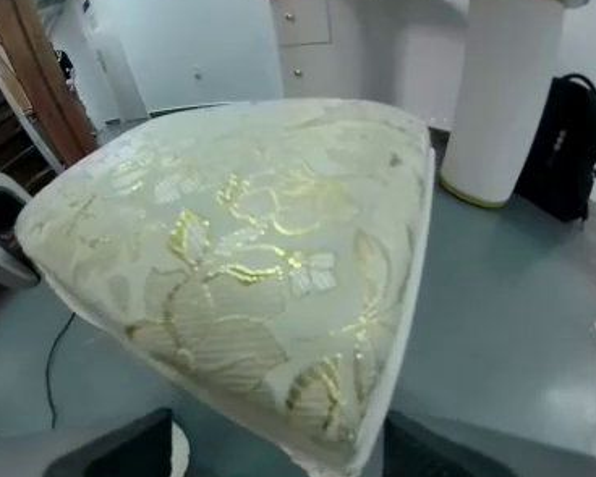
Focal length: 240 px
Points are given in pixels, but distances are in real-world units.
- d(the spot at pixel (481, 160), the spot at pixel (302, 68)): 0.79 m.
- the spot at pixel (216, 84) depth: 2.20 m.
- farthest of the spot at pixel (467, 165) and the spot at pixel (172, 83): The spot at pixel (172, 83).
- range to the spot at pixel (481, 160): 0.74 m.
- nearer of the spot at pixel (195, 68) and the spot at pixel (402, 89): The spot at pixel (402, 89).
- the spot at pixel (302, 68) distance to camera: 1.01 m.
